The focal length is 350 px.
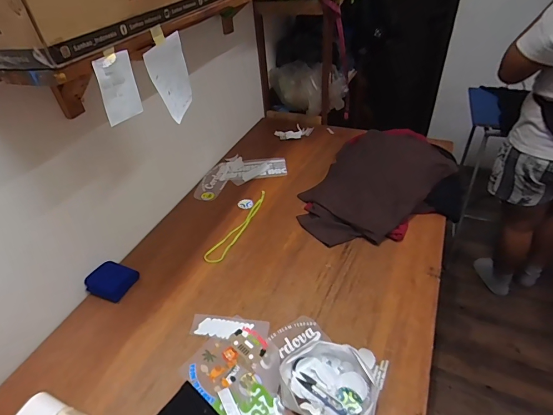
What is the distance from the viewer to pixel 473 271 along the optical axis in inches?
76.50

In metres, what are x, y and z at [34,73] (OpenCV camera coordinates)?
(-0.353, -0.196, 0.487)

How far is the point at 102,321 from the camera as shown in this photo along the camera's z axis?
0.922 meters

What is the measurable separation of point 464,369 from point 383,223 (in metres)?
0.884

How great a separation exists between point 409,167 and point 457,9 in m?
1.483

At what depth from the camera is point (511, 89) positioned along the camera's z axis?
1763 mm

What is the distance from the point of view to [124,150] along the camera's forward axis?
3.528 feet

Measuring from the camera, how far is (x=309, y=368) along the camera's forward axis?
2.584ft

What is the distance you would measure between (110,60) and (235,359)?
2.231ft

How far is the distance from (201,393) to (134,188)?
67.3cm

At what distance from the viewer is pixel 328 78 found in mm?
1610

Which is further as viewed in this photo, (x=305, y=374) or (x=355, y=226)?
(x=355, y=226)

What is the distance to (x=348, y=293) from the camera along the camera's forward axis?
0.949 metres

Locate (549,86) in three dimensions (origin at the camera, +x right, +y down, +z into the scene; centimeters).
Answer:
(87.3, -38.9, 117.0)

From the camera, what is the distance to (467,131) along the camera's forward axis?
2.160 m

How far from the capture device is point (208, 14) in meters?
0.751

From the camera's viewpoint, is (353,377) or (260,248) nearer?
(353,377)

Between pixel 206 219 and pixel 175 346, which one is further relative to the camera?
pixel 206 219

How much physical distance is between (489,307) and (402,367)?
1.297 metres

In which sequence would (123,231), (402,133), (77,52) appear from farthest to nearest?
1. (402,133)
2. (123,231)
3. (77,52)

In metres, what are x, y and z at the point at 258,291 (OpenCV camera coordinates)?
(-0.053, 0.234, 0.974)

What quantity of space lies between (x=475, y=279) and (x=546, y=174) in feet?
2.534

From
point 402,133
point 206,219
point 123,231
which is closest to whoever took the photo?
point 123,231
